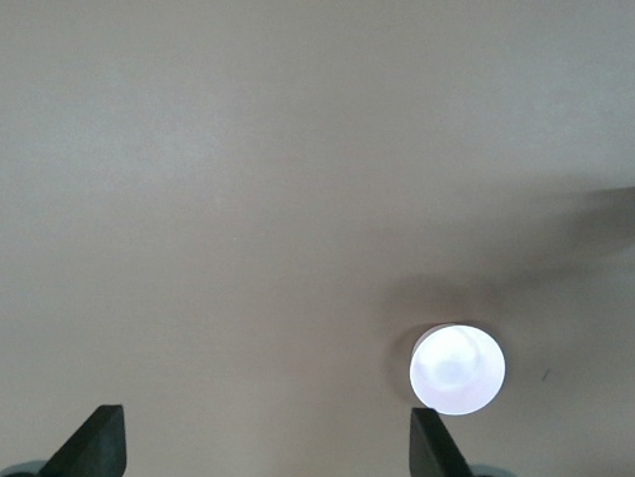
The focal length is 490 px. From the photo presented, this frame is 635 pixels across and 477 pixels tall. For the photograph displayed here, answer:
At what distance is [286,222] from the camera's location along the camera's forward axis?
62.9cm

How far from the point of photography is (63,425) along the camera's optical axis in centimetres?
66.5

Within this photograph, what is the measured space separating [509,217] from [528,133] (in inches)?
4.17

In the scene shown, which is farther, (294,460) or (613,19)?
(294,460)

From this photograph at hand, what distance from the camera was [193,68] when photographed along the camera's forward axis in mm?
601

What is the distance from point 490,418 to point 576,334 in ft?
0.530

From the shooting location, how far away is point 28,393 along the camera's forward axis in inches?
25.90

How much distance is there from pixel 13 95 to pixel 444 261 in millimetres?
592

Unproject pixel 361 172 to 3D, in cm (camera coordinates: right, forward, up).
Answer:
(5.6, 62.1, 8.4)

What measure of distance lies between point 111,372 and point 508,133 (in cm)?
61.3

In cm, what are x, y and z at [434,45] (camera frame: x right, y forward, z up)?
(14.2, 60.0, 23.4)

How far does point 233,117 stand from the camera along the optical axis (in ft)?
2.000

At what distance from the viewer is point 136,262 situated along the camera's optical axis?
0.634 meters

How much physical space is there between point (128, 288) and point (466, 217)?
456 millimetres

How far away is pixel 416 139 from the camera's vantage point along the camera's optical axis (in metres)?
0.616

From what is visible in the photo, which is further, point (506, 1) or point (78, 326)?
point (78, 326)

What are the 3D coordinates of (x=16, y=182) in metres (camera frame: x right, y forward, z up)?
(-0.394, 0.617, 0.074)

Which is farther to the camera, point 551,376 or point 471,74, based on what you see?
point 551,376

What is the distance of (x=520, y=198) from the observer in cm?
62.7

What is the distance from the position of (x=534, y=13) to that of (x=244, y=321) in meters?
0.526

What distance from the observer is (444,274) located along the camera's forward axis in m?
0.640
